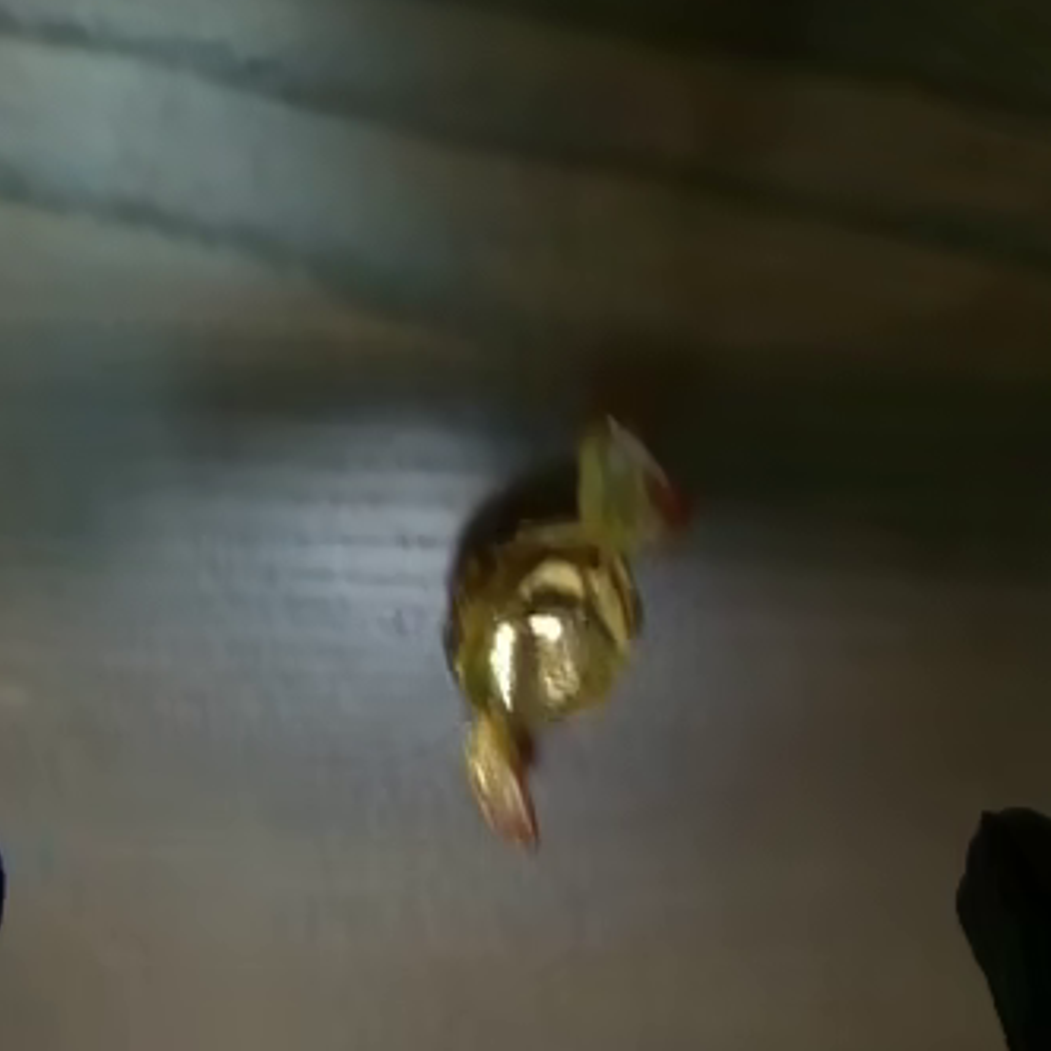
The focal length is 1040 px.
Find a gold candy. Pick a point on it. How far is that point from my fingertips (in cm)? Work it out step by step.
Where the fingertips would meet: at (494, 810), depth: about 9.9 cm
Gold candy: at (546, 637), depth: about 11.7 cm
Ahead = object depth - fingertip depth = 11.7 - 9.9 = 1.8 cm
Right of the fingertips: about 0.6 cm
Down from the fingertips: about -1.4 cm
Total distance = sqrt(ahead^2 + right^2 + down^2) = sqrt(1.8^2 + 0.6^2 + (-1.4)^2) = 2.4 cm
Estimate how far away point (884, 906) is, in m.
0.155
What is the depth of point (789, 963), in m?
0.160
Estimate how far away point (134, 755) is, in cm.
14.3
